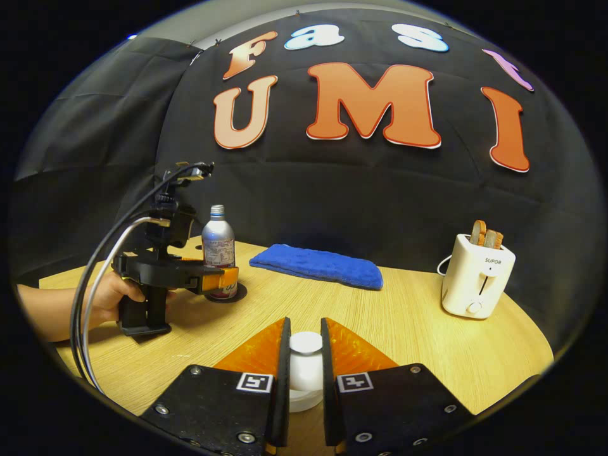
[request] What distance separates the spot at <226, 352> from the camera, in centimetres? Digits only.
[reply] 23.0
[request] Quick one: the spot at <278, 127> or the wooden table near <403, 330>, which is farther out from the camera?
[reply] spot at <278, 127>
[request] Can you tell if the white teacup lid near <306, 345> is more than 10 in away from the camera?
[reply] no
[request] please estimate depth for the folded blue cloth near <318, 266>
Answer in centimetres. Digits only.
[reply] 55.0
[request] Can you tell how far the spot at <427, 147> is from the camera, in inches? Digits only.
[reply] 16.7
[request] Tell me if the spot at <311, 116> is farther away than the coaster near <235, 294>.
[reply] yes
